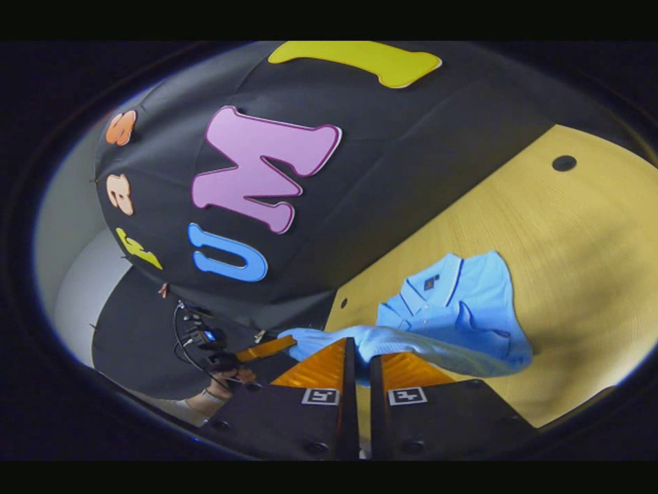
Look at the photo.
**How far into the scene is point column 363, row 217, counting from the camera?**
57.9 cm

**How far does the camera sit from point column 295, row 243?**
67.9 cm

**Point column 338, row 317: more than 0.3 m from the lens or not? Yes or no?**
Yes

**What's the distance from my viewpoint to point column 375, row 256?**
72.9 cm

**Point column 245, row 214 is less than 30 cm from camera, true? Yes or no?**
No

